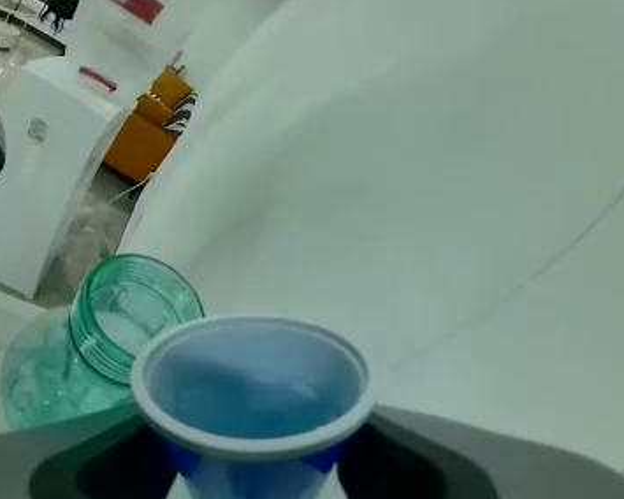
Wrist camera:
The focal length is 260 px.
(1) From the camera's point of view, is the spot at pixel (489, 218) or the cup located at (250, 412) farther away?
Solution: spot at pixel (489, 218)
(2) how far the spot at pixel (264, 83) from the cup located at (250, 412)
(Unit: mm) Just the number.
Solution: 807
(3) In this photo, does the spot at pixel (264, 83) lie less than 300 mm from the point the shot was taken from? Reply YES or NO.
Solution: NO
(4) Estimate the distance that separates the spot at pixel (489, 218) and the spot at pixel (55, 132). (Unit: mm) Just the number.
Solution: 842
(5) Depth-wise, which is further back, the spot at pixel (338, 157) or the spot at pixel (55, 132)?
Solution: spot at pixel (55, 132)
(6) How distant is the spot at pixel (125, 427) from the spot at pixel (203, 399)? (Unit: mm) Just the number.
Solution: 40
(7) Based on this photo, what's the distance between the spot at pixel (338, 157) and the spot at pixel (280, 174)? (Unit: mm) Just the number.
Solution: 92
